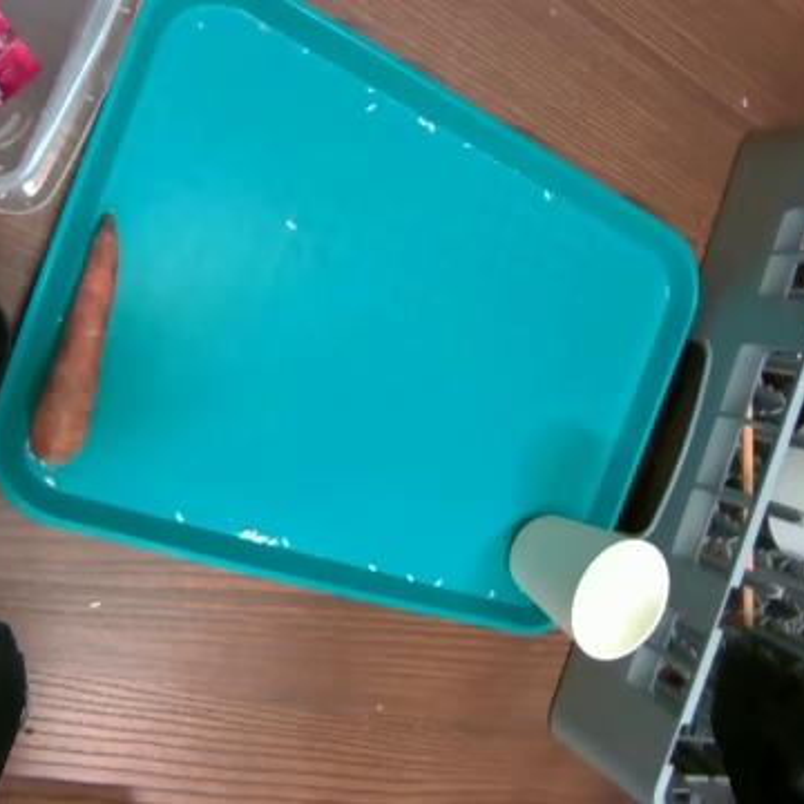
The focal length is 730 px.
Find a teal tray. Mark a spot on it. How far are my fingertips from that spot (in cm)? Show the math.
Where the fingertips would meet: at (363, 661), depth ≈ 9.5 cm
Teal tray: at (405, 304), depth ≈ 44.7 cm
Ahead = object depth − fingertip depth = 44.7 − 9.5 = 35.2 cm
Right of the fingertips ≈ 2.2 cm
Down from the fingertips ≈ -9.5 cm
Total distance = √(ahead² + right² + down²) = √(35.2² + 2.2² + (-9.5)²) = 36.5 cm
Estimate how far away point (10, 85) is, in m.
0.304
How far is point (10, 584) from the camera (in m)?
0.385
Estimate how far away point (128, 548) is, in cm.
40.8
